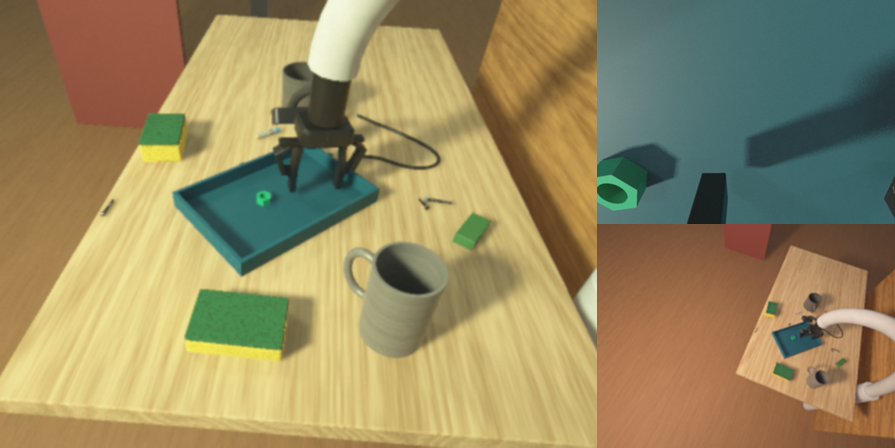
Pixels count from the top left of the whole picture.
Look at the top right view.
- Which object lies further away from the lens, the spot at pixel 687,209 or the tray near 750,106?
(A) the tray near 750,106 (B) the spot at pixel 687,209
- B
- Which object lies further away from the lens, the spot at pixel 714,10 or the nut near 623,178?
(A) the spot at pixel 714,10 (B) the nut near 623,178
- B
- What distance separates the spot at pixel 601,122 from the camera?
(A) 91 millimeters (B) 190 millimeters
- A
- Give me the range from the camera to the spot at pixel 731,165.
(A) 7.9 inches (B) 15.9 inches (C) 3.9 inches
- C
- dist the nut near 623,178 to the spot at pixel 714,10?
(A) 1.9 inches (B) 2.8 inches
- B
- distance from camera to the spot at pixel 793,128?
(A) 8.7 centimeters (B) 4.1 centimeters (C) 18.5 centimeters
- A
